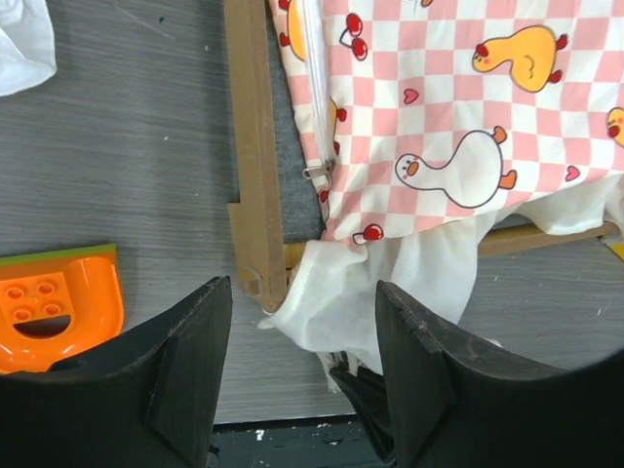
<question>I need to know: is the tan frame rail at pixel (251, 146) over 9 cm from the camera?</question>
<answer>Yes</answer>
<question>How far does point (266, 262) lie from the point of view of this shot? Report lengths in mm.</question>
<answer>225 mm</answer>
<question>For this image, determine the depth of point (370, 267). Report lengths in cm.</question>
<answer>25.0 cm</answer>
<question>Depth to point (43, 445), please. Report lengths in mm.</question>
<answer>48 mm</answer>
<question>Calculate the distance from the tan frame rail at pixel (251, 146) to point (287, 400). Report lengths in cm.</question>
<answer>22.3 cm</answer>
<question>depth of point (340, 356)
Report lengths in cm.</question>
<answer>34.6 cm</answer>
